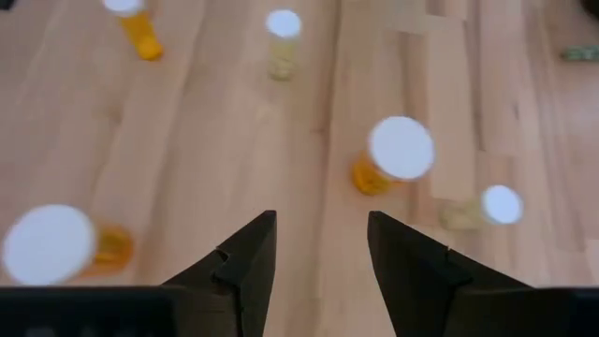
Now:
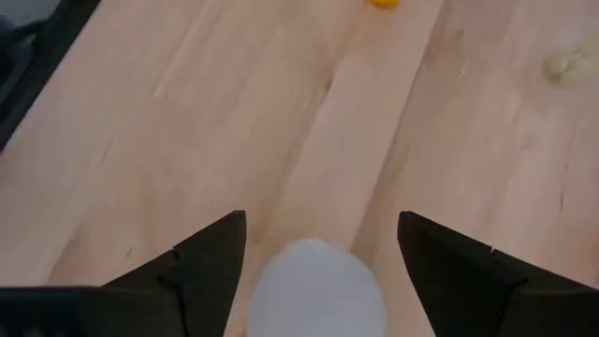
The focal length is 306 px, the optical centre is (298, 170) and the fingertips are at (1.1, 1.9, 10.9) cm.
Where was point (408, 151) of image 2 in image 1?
[179, 152]
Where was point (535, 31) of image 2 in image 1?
[261, 50]
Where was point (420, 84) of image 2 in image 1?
[183, 105]
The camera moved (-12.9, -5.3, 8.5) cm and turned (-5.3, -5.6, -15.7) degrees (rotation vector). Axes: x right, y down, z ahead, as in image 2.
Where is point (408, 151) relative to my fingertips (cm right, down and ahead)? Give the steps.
In image 1: (179, 152)
Lens distortion: small
Corrected for the turn = (179, 152) rotated by (5.3, 5.6, 15.7) degrees = (223, 98)
Disparity in x = 223 − 408 = -185 px
Pixels from centre = 223 − 298 = -75 px
Depth = (focal length × move right − pixels from centre × move ahead) ÷ disparity = (306 × (-12.9) − (-75) × 8.5) ÷ (-185) = (-3947.4 − (-637.5)) ÷ (-185) = -3309.9 ÷ (-185) = 17.9 cm
Right of the camera = (x − centre x) × depth ÷ focal length = (408 − 298) × 17.9 ÷ 306 = 6.4 cm
Down from the camera = (y − centre y) × depth ÷ focal length = (151 − 170) × 17.9 ÷ 306 = -1.1 cm
From the fingertips = (right, down, depth) − fingertips = (6.4, -1.1, 17.9) − (1.1, 1.9, 10.9) = (5.3, -3.0, 7.0) cm
Between the fingers? no
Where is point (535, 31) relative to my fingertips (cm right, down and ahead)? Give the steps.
In image 1: (261, 50)
Lens distortion: small
Corrected for the turn = (261, 50) rotated by (5.3, 5.6, 15.7) degrees = (329, 15)
Disparity in x = 329 − 535 = -206 px
Pixels from centre = 329 − 298 = 31 px
Depth = (focal length × move right − pixels from centre × move ahead) ÷ disparity = (306 × (-12.9) − 31 × 8.5) ÷ (-206) = (-3947.4 − 263.5) ÷ (-206) = -4210.9 ÷ (-206) = 20.4 cm
Right of the camera ≈ 16.1 cm
Down from the camera ≈ -9.4 cm
From the fingertips = (right, down, depth) − fingertips = (16.1, -9.4, 20.4) − (1.1, 1.9, 10.9) = (15.0, -11.3, 9.5) cm
Between the fingers? no
